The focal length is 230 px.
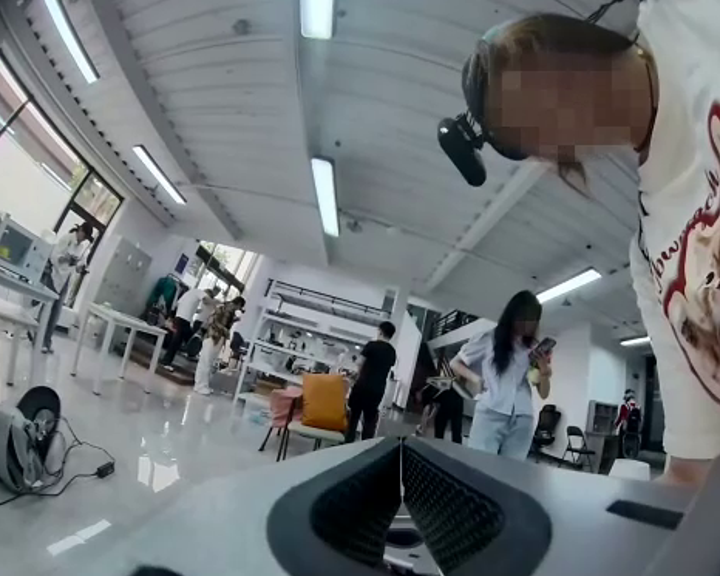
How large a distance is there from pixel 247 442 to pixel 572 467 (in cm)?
490.5

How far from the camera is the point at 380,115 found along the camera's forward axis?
179.2 centimetres

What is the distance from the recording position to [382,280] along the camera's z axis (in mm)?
4413

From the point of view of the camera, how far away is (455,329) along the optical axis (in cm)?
571.7

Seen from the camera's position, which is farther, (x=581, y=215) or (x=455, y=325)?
(x=455, y=325)

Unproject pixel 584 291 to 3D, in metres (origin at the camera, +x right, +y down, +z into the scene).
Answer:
(3.406, -0.077, 2.615)

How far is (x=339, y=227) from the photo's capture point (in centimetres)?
292.7

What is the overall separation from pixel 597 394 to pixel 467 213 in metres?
4.186

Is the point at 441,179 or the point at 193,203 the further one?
the point at 193,203

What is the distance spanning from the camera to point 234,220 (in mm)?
4148

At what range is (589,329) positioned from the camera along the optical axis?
3153 mm

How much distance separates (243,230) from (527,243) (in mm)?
4785

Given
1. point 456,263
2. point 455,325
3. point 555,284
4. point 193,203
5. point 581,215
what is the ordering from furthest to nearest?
1. point 455,325
2. point 193,203
3. point 456,263
4. point 555,284
5. point 581,215

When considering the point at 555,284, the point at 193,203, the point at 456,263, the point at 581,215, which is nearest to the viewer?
the point at 581,215

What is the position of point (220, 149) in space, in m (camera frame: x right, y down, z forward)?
(-1.739, -1.730, 2.568)

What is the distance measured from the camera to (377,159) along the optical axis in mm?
2250

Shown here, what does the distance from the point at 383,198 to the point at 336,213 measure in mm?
593

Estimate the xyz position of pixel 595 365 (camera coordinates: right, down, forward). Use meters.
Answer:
(4.403, 1.324, 2.894)

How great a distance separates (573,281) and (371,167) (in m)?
2.621

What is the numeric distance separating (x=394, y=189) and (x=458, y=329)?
434.1cm

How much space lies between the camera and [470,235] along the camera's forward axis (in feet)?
8.575

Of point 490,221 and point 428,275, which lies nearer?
point 490,221

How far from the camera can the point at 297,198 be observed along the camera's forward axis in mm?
3159
